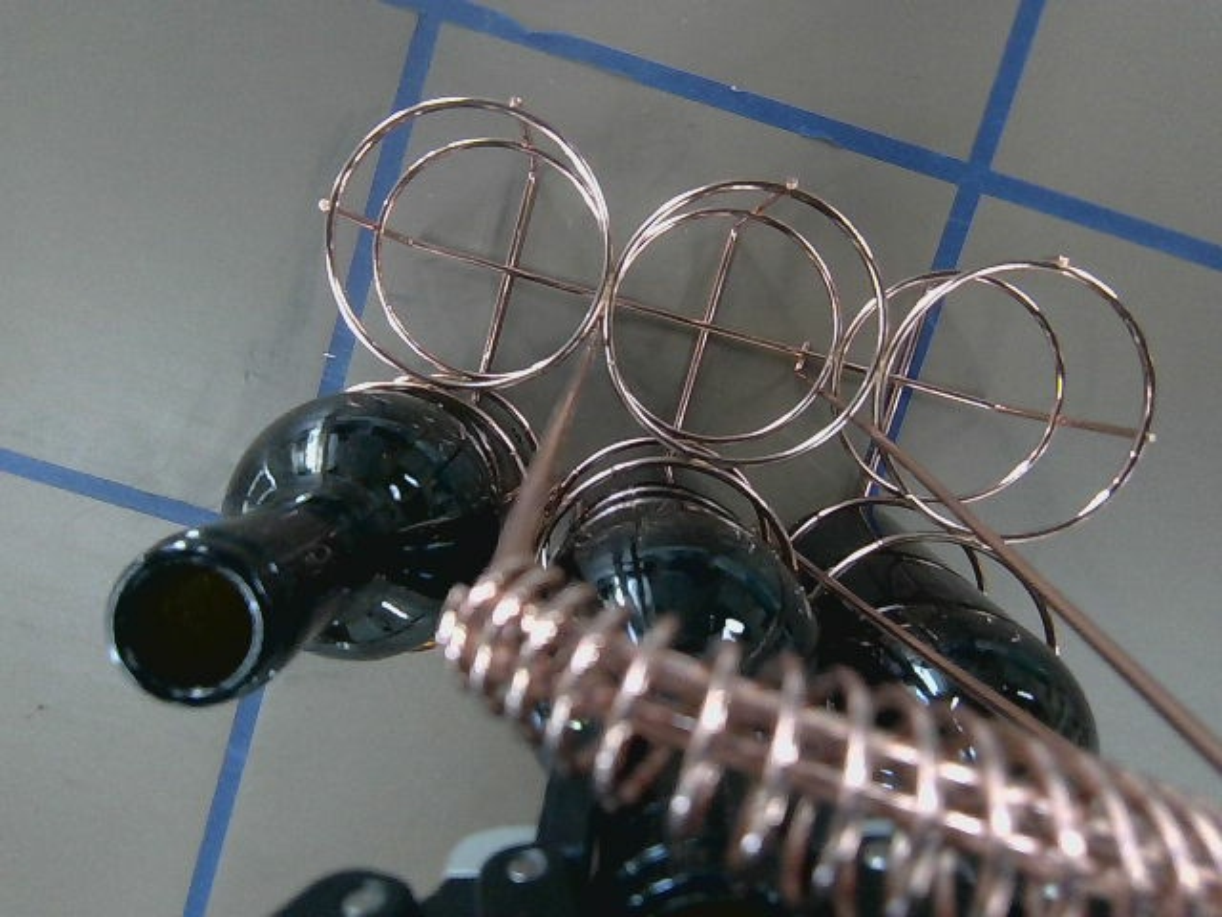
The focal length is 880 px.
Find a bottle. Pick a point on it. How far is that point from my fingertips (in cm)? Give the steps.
Where the fingertips would meet: at (682, 784), depth ≈ 16.0 cm
Bottle: at (363, 505), depth ≈ 19.9 cm
Ahead = object depth - fingertip depth = 19.9 - 16.0 = 3.9 cm
Right of the fingertips ≈ -6.9 cm
Down from the fingertips ≈ -4.8 cm
Total distance = √(ahead² + right² + down²) = √(3.9² + (-6.9)² + (-4.8)²) = 9.3 cm
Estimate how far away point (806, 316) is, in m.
0.38
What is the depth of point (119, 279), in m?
0.38
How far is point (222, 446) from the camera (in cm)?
38.9
